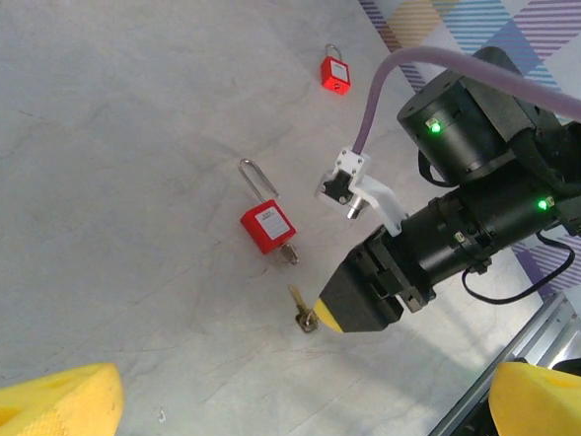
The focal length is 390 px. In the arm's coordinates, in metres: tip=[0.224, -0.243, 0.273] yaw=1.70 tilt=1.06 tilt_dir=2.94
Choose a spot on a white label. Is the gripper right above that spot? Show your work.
White label: at (270, 219)
Where the gripper would land: (129, 433)
Gap right in the picture ≈ 0.092 m
Gap up in the picture ≈ 0.198 m
Picture right, in the arm's axes = (cos(yaw), sin(yaw)) = (cos(1.70), sin(1.70)) = (-0.129, 0.992)
Picture up, in the arm's axes = (-sin(yaw), cos(yaw)) = (-0.992, -0.129)
Move = gap right × picture right + gap up × picture up = 0.092 × (-0.129, 0.992) + 0.198 × (-0.992, -0.129) = (-0.208, 0.066) m
Target = tip + move = (0.224, -0.243) + (-0.208, 0.066) = (0.016, -0.177) m
Length of the move = √((-0.208)² + 0.066²) = 0.218 m
Lined up (within 0.02 m)? 0.218 ≥ 0.02, so no
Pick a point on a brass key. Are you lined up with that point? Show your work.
Brass key: at (307, 320)
Where the gripper would land: (129, 433)
Gap right in the picture ≈ 0.148 m
Gap up in the picture ≈ 0.107 m
Picture right, in the arm's axes = (cos(yaw), sin(yaw)) = (cos(1.70), sin(1.70)) = (-0.129, 0.992)
Picture up, in the arm's axes = (-sin(yaw), cos(yaw)) = (-0.992, -0.129)
Move = gap right × picture right + gap up × picture up = 0.148 × (-0.129, 0.992) + 0.107 × (-0.992, -0.129) = (-0.125, 0.133) m
Target = tip + move = (0.224, -0.243) + (-0.125, 0.133) = (0.099, -0.110) m
Length of the move = √((-0.125)² + 0.133²) = 0.183 m
Lined up (within 0.02 m)? 0.183 ≥ 0.02, so no
